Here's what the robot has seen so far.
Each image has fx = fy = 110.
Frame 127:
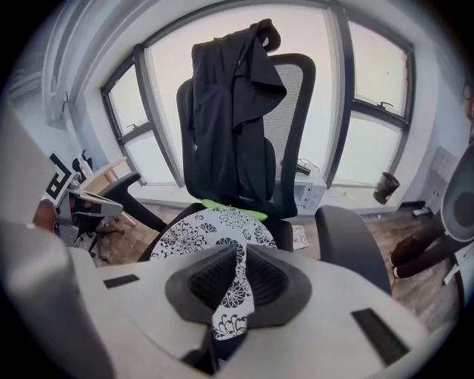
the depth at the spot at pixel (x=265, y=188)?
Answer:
about 32.2 cm
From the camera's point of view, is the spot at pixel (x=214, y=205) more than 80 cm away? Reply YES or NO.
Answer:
NO
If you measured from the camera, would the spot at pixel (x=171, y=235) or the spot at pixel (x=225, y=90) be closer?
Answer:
the spot at pixel (x=225, y=90)
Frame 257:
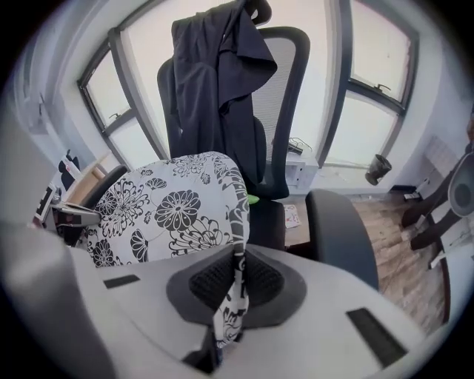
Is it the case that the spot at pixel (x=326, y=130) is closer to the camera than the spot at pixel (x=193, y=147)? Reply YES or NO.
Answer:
NO
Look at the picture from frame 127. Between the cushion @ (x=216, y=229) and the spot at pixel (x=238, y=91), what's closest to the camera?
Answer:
the spot at pixel (x=238, y=91)
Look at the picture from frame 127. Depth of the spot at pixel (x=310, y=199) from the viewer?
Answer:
about 69.4 cm
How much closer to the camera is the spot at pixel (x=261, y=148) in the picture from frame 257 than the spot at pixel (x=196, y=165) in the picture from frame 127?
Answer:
14.2 cm
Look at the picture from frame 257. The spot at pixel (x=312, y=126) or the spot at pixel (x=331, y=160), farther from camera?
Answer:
the spot at pixel (x=331, y=160)
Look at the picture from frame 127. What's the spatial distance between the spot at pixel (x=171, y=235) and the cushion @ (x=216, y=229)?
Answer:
about 16.1 cm
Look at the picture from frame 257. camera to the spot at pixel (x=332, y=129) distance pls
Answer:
about 60.8 cm
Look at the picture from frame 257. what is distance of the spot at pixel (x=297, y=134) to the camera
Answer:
about 72.5 cm
